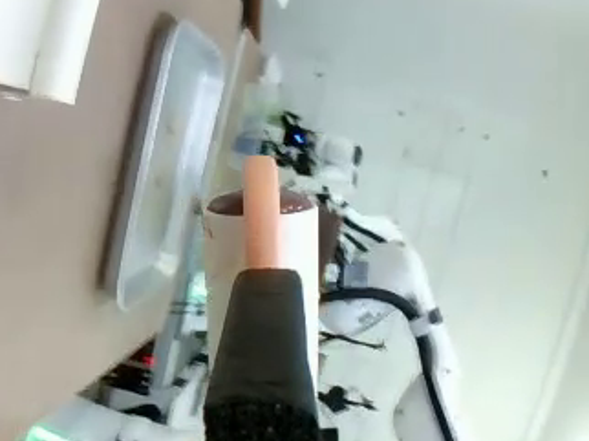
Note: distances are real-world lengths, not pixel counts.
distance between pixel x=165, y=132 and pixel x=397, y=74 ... 3.2 meters
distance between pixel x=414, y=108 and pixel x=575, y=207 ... 1.1 meters
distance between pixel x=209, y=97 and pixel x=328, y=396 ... 1.9 meters
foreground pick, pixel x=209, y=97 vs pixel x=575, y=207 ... pixel x=209, y=97
